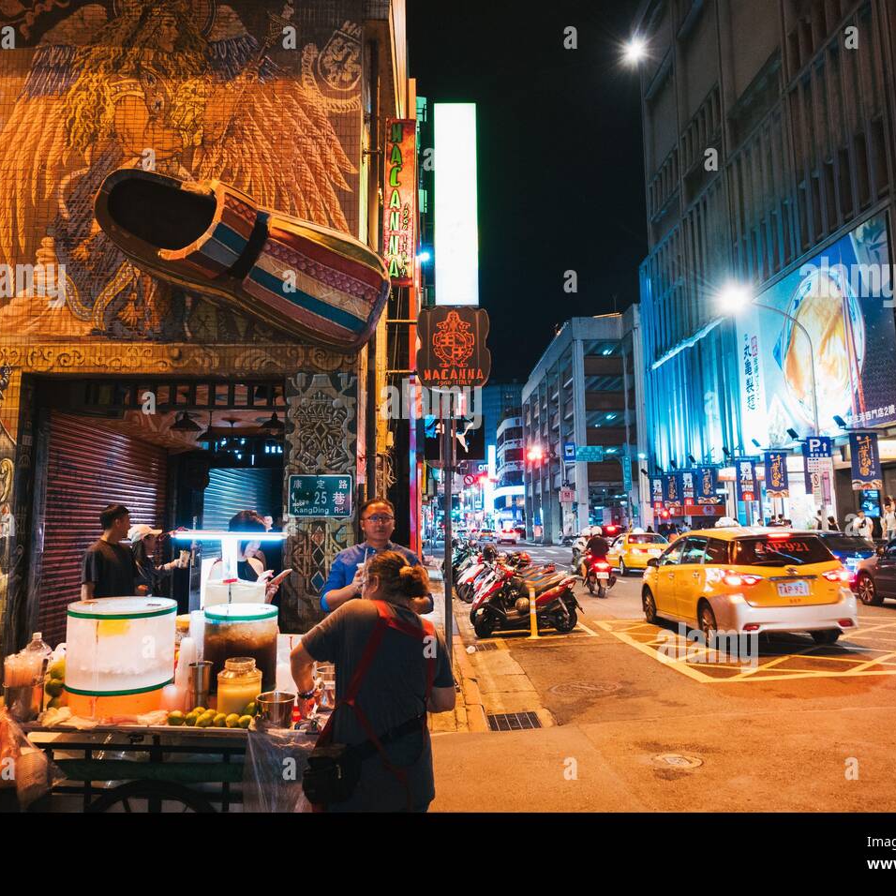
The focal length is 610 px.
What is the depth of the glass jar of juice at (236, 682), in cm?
363.3
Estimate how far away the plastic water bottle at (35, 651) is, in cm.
382.6
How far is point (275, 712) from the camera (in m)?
3.42
